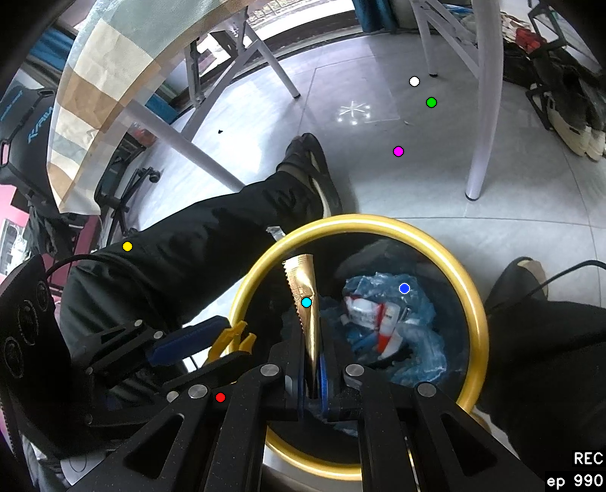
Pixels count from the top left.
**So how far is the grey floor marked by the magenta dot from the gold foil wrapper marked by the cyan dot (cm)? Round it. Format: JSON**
{"estimate_cm": 51}

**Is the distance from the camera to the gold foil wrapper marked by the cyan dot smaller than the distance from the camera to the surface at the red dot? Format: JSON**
{"estimate": false}

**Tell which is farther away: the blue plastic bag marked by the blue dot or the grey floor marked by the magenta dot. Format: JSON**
{"estimate": "grey floor"}

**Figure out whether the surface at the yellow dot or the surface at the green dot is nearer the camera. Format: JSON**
{"estimate": "surface at the yellow dot"}

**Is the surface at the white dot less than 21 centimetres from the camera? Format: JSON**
{"estimate": false}

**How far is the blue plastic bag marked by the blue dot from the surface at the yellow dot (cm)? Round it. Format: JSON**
{"estimate_cm": 36}

